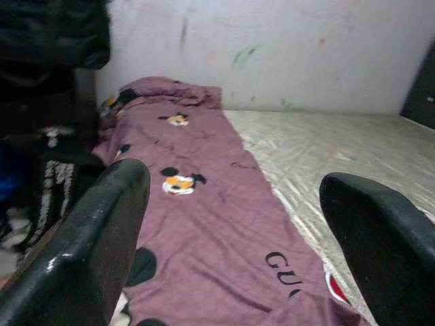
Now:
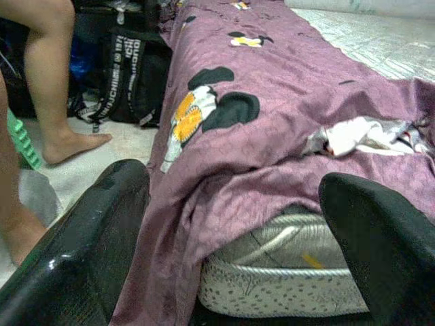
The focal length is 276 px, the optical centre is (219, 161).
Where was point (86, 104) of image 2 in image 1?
[13, 225]
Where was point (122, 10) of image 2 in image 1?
[54, 135]
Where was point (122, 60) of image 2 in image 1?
[53, 186]
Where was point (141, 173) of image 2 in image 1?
on the gripper
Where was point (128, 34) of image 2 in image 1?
[60, 159]
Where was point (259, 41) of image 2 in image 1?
[191, 181]
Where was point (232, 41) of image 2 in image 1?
[163, 185]
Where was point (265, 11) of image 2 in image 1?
[202, 127]
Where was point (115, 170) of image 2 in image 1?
on the gripper
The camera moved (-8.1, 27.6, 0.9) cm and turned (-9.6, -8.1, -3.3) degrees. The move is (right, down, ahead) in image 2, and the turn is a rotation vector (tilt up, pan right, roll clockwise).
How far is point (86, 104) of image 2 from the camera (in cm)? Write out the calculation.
Match in image 1: (13, 225)
Lens distortion: small
Corrected for the turn = (13, 225) rotated by (9.6, 8.1, 3.3) degrees = (70, 165)
Shift in y = 165 - 104 = 61 px
Pixels from centre = 165 - 161 = 4 px
Depth = (focal length * move down - pixels from centre * move ahead) / shift = (276 * 27.6 - 4 * 0.9) / 61 = (7617.6 - 3.6) / 61 = 7614 / 61 = 124.8 cm
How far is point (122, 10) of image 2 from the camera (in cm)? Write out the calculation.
Match in image 1: (54, 135)
Lens distortion: small
Corrected for the turn = (54, 135) rotated by (9.6, 8.1, 3.3) degrees = (102, 83)
Shift in y = 83 - 10 = 73 px
Pixels from centre = 83 - 161 = -78 px
Depth = (focal length * move down - pixels from centre * move ahead) / shift = (276 * 27.6 - (-78) * 0.9) / 73 = (7617.6 - (-70.2)) / 73 = 7687.8 / 73 = 105.3 cm
